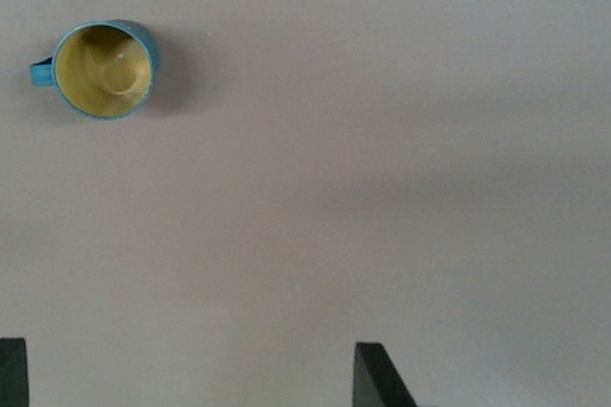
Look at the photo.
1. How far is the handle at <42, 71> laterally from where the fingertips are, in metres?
0.145 left
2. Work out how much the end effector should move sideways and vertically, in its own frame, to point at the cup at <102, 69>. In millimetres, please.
113 left; 95 up
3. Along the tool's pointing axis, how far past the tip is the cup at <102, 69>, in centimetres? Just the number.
39.8
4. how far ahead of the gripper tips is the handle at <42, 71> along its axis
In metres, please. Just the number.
0.316
